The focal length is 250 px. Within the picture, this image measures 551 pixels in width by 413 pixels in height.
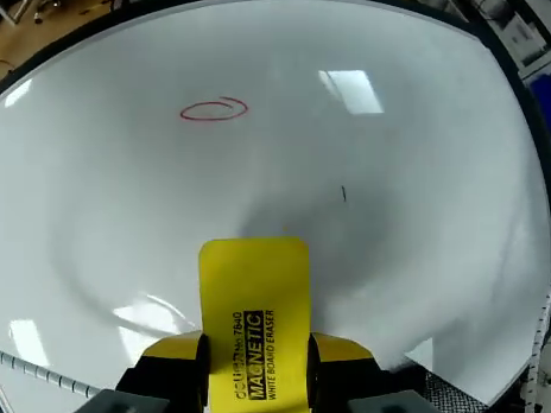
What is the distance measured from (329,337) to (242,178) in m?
0.117

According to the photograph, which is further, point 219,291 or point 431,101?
point 431,101

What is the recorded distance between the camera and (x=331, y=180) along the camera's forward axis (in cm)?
17.9

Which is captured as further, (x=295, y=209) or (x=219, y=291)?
(x=295, y=209)

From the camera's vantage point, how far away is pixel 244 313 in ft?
0.298

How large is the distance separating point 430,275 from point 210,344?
185 mm

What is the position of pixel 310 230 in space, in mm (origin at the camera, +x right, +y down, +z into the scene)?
(24, 17, 171)

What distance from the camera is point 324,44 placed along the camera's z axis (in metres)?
0.202

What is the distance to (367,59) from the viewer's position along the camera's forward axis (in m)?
0.206

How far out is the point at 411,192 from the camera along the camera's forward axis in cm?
18.8

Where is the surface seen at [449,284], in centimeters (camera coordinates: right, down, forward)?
(16.2, 6.7, 18.1)

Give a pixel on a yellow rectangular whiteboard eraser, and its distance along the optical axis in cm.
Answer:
(254,294), 9.3 cm

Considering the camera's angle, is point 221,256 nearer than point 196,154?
Yes

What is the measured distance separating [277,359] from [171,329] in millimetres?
99

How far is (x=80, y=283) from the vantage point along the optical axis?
0.142m

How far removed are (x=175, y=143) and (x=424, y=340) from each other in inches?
10.37

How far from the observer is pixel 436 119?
0.679 feet

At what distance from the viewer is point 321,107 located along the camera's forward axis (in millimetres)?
188
